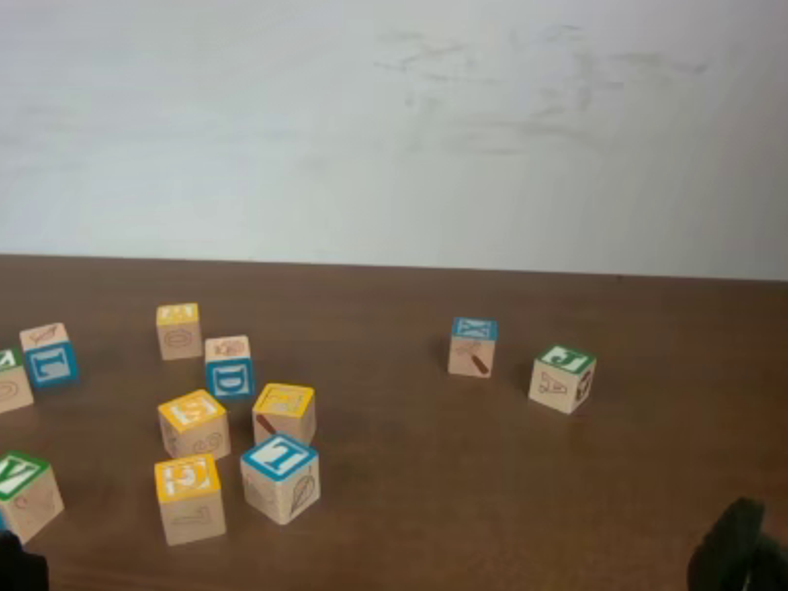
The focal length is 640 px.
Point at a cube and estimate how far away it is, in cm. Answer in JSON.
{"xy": [188, 480], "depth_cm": 31.7}
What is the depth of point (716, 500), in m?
0.344
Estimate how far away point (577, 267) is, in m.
0.609
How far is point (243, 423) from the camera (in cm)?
40.8
